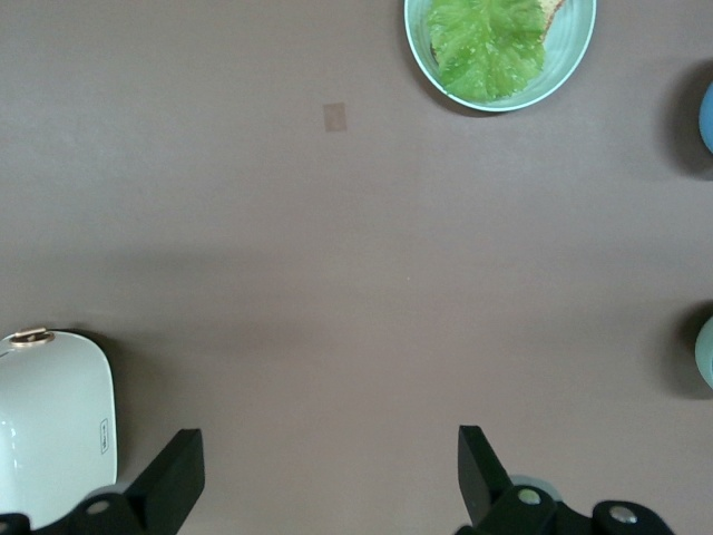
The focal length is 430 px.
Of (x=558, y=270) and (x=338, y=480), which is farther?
(x=338, y=480)

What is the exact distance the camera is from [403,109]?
0.477 metres

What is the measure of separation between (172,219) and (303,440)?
0.316 metres

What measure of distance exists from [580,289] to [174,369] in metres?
0.506

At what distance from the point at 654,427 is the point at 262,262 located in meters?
0.545

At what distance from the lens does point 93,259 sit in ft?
1.635

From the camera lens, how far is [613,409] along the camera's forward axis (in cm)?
55.2

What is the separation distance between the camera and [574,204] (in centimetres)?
50.1

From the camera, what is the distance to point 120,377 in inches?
20.78

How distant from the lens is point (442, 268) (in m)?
0.511

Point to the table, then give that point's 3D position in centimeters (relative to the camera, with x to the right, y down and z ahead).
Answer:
(331,447), at (-3.7, 22.5, 55.3)

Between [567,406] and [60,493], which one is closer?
[60,493]

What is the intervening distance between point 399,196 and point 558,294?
228 mm

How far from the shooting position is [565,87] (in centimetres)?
47.7

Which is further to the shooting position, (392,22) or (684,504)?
(684,504)

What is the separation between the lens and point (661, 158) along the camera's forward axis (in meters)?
0.494

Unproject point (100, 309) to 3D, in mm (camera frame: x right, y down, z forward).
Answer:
(-309, 44, 510)

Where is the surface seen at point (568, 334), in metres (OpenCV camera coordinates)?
(0.258, 0.077, 0.532)
